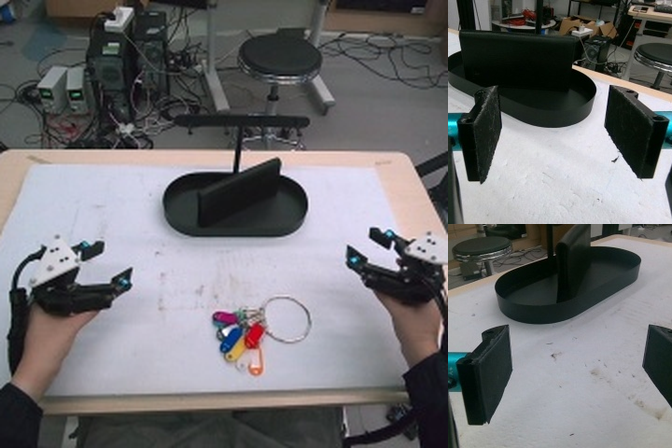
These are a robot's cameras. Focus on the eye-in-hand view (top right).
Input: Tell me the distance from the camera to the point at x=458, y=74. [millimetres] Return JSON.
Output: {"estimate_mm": 378}
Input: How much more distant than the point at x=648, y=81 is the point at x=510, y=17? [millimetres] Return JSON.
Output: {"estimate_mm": 759}
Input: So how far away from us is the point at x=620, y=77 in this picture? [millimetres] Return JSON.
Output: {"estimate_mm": 1950}
